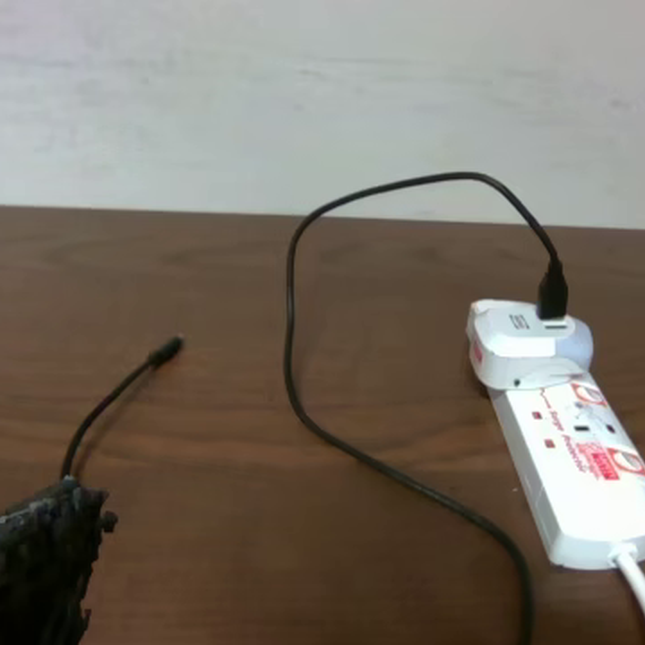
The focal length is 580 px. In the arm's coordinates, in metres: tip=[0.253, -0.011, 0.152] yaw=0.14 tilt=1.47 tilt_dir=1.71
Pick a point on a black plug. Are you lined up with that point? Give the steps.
Black plug: at (554, 289)
Where the gripper would land if it went straight down: below the image
Error right in the image ~ 0.108 m
Error up in the image ~ 0.240 m
Image right, in the arm's axes = (cos(yaw), sin(yaw)) = (cos(0.14), sin(0.14)) = (0.990, 0.140)
Image up, in the arm's axes = (-sin(yaw), cos(yaw)) = (-0.140, 0.990)
Move = error right * image right + error up * image up = 0.108 * (0.990, 0.140) + 0.240 * (-0.140, 0.990) = (0.073, 0.253) m
New position = tip + move = (0.253, -0.011) + (0.073, 0.253) = (0.326, 0.242) m
Length of the move = sqrt(0.073**2 + 0.253**2) = 0.263 m
Lined up (within 0.02 m)? 0.263 >= 0.02, so no
